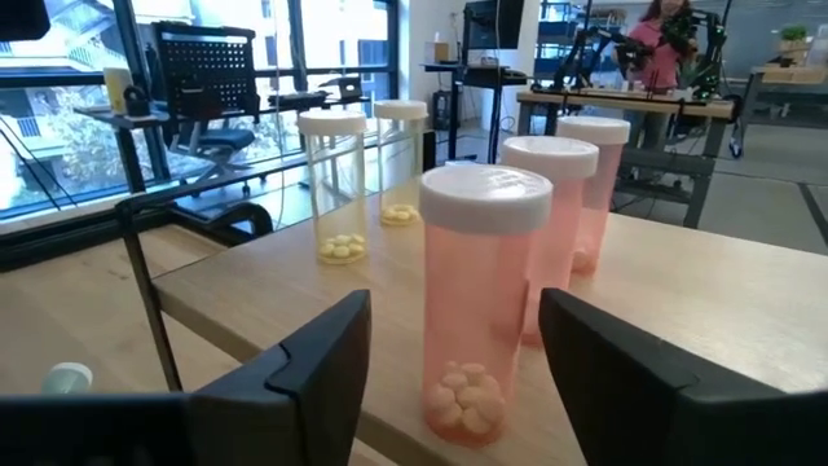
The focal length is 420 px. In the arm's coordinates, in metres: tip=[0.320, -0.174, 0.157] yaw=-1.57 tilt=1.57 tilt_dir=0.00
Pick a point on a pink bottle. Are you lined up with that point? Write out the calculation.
Pink bottle: at (476, 304)
Going straight down, the gripper lands at: (460, 383)
Error right in the image: about 0.001 m
Error up in the image: about -0.020 m (measured in the arm's xy plane; from this camera angle, the point appears above the landing spot)
Image right, in the arm's axes = (cos(yaw), sin(yaw)) = (cos(-1.57), sin(-1.57)) = (0.001, -1.000)
Image up, in the arm's axes = (-sin(yaw), cos(yaw)) = (1.000, 0.001)
Move = error right * image right + error up * image up = 0.001 * (0.001, -1.000) + (-0.020) * (1.000, 0.001) = (-0.020, -0.001) m
Target = tip + move = (0.320, -0.174) + (-0.020, -0.001) = (0.300, -0.175) m
Distance to move = sqrt((-0.020)^2 + (-0.001)^2) = 0.02002 m
Lined up (within 0.02 m)? 0.02002 >= 0.02, so no
